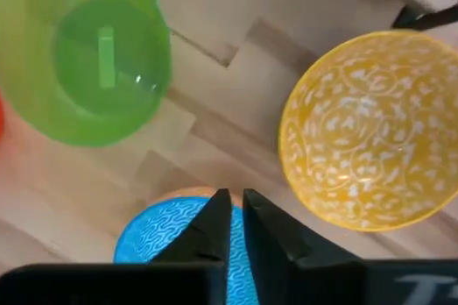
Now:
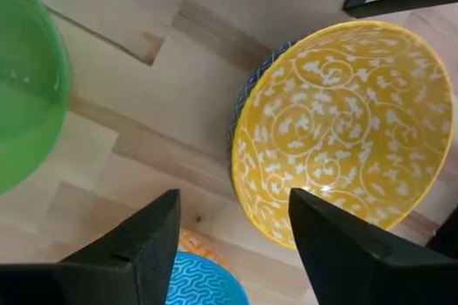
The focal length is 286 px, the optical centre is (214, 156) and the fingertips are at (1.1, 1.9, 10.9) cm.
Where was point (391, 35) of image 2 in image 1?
[423, 44]
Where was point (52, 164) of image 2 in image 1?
[145, 136]
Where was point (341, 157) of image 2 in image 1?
[384, 157]
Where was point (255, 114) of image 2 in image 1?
[305, 111]
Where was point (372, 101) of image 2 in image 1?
[416, 107]
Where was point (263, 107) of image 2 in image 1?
[313, 106]
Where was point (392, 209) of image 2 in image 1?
[428, 202]
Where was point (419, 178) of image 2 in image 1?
[455, 175]
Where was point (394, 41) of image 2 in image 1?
[427, 50]
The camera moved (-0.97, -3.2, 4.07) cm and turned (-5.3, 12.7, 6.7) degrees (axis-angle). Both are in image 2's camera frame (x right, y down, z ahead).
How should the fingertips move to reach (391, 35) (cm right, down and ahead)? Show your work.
Same point in image 1: (423, 44)
Lens distortion: small
With the camera's turn undone = (423, 44) rotated by (5.3, -12.7, -6.7) degrees = (330, 9)
Parallax in x = 330 − 391 = -61 px
Pixels from centre = 330 − 214 = 116 px
Depth = (focal length × move right − pixels from centre × move ahead) / parallax = (286 × (-0.97) − 116 × 4.07) / (-61) = (-277.42 − 472.12) / (-61) = -749.54 / (-61) = 12.3 cm
Right of the camera = (x − centre x) × depth / focal length = (391 − 214) × 12.3 / 286 = 7.6 cm
Down from the camera = (y − centre y) × depth / focal length = (35 − 156) × 12.3 / 286 = -5.2 cm
Offset = (right, down, depth) − fingertips = (7.6, -5.2, 12.3) − (1.1, 1.9, 10.9) = (6.5, -7.1, 1.4) cm
Between the fingers? no
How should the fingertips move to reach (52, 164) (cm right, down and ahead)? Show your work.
Same point in image 1: (145, 136)
Lens distortion: small
With the camera's turn undone = (145, 136) rotated by (5.3, -12.7, -6.7) degrees = (68, 119)
Parallax in y = 119 − 164 = -45 px
Pixels from centre = 119 − 156 = -37 px
Depth = (focal length × move down − pixels from centre × move ahead) / parallax = (286 × (-3.2) − (-37) × 4.07) / (-45) = (-915.2 − (-150.59)) / (-45) = -764.61 / (-45) = 17.0 cm
Right of the camera ≈ -9.8 cm
Down from the camera ≈ 0.5 cm
Offset = (right, down, depth) − fingertips = (-9.8, 0.5, 17.0) − (1.1, 1.9, 10.9) = (-10.9, -1.4, 6.1) cm
Between the fingers? no
